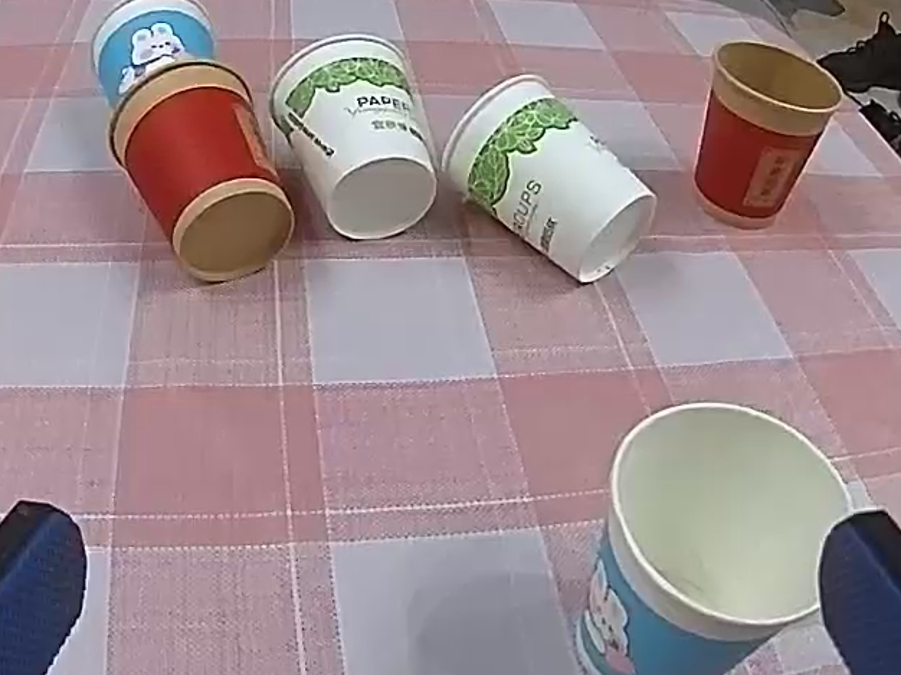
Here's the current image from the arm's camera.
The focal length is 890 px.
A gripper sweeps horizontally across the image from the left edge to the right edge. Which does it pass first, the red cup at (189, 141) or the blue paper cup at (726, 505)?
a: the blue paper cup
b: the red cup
b
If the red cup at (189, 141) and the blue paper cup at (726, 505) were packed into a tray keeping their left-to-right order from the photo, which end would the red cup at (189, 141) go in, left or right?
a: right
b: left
b
